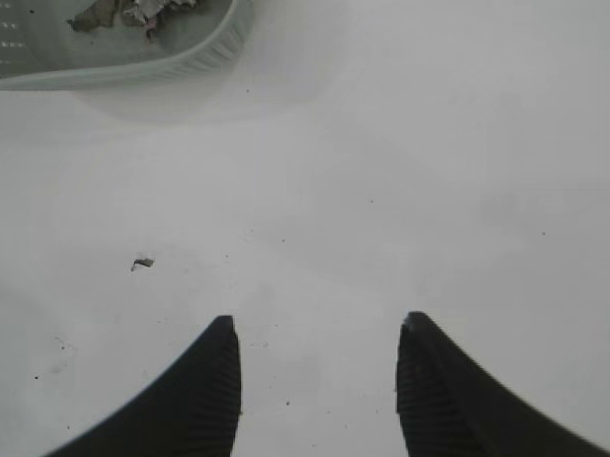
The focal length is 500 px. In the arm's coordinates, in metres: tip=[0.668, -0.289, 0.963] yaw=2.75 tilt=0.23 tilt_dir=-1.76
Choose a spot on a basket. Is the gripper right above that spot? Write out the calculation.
Basket: pixel (40, 55)
Where the gripper would land: (323, 207)
Gap right in the picture ≈ -0.157 m
Gap up in the picture ≈ 0.084 m
Picture right, in the arm's axes = (cos(yaw), sin(yaw)) = (cos(2.75), sin(2.75)) = (-0.924, 0.382)
Picture up, in the arm's axes = (-sin(yaw), cos(yaw)) = (-0.382, -0.924)
Move = gap right × picture right + gap up × picture up = -0.157 × (-0.924, 0.382) + 0.084 × (-0.382, -0.924) = (0.113, -0.138) m
New position = tip + move = (0.668, -0.289) + (0.113, -0.138) = (0.781, -0.427) m
Distance to move = √(0.113² + (-0.138)²) = 0.178 m
Lined up (within 0.02 m)? 0.178 ≥ 0.02, so no
